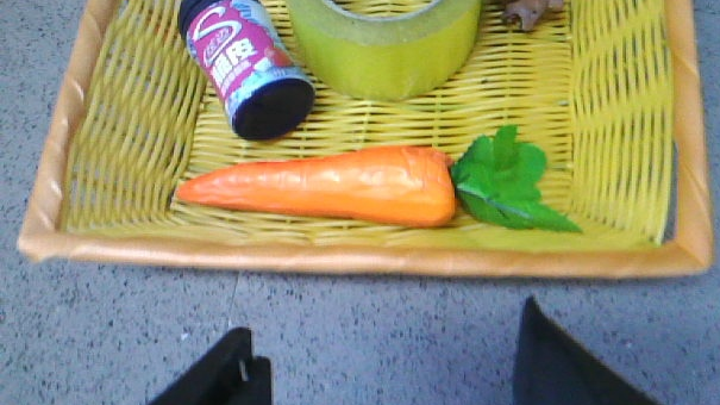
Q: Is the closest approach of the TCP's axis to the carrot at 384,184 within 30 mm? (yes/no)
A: yes
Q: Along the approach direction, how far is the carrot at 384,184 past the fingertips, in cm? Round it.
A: About 16 cm.
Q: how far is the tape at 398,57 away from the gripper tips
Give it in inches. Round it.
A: The tape at 398,57 is 8 in away.
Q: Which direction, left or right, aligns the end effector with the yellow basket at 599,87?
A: Easy: right.
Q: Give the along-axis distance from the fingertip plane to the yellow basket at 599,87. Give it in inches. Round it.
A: Looks like 9 in.
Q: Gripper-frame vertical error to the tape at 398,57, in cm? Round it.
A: You'd move 4 cm up.
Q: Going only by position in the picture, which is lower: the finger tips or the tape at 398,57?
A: In the picture, the finger tips appear lower than the tape at 398,57.
